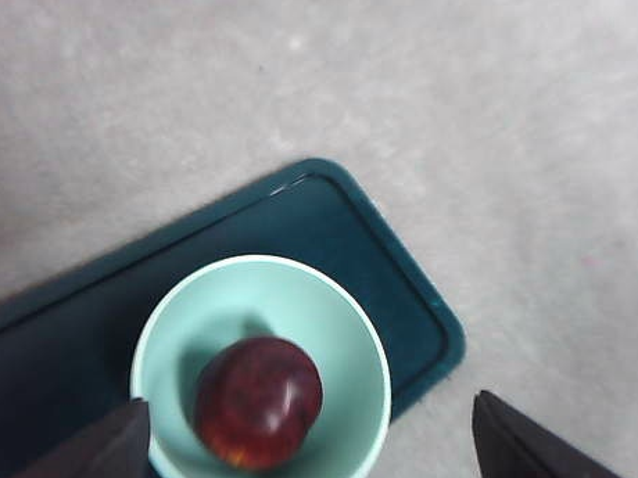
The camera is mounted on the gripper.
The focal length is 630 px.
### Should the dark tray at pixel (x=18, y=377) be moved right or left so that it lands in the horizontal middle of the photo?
Right.

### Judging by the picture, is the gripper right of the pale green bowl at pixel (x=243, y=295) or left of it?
Right.

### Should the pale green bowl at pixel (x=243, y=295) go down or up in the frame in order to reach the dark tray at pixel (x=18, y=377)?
Down.

